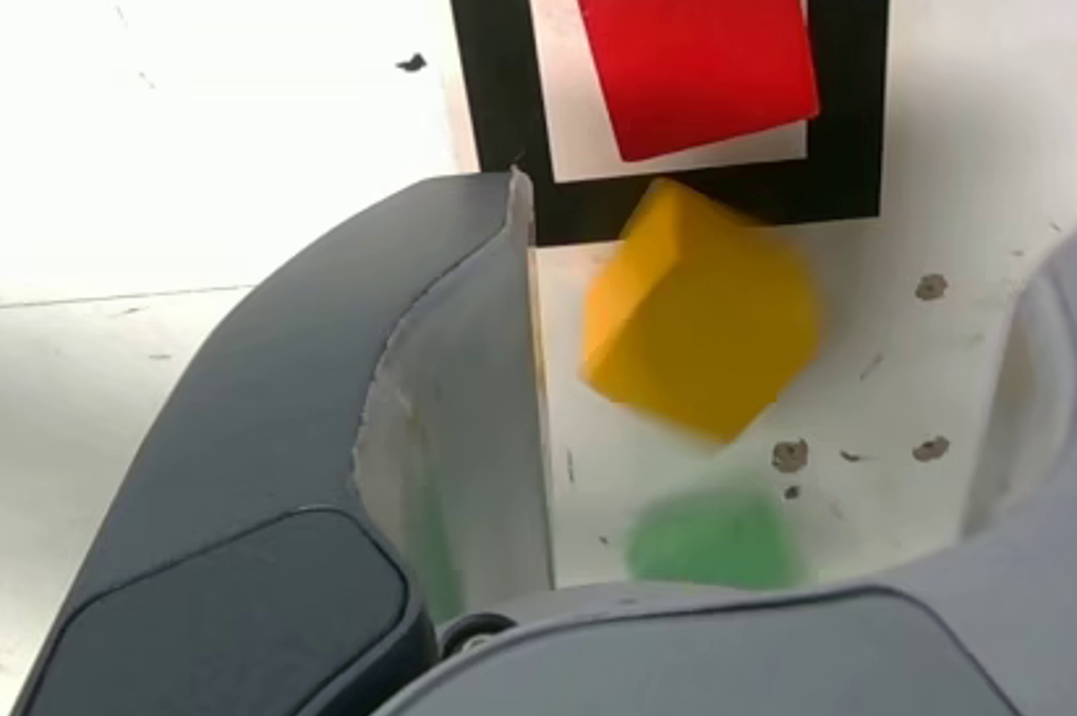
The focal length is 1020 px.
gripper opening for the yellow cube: 2.0 inches
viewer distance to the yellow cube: 9.3 inches
